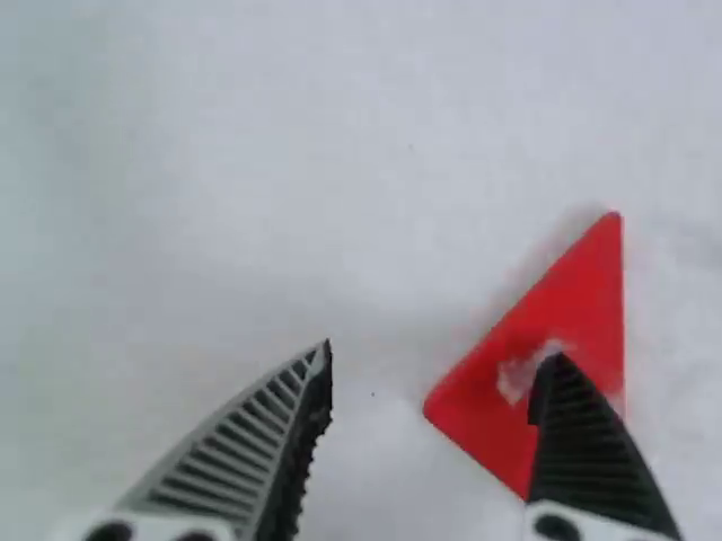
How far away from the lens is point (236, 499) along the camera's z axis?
0.269 feet

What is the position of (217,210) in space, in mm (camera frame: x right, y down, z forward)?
(-37, -16, 131)

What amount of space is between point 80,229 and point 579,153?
12.7 cm

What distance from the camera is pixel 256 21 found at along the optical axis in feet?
0.378

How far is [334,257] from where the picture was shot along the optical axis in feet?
0.429

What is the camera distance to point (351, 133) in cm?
12.0

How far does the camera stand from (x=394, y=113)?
11.8 cm

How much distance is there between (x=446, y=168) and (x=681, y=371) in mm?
77

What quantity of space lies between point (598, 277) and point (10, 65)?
0.490ft

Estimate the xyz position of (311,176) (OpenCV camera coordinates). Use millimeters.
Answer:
(-12, -23, 125)

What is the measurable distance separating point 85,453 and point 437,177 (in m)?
0.138

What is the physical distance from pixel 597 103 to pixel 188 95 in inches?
3.67

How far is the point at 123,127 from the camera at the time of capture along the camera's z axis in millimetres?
124

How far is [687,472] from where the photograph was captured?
131mm

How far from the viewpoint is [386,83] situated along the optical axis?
0.116 meters

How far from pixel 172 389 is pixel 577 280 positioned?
113 mm

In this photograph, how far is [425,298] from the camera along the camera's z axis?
13.1 cm

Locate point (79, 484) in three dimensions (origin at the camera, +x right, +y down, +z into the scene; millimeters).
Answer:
(-90, 69, 164)
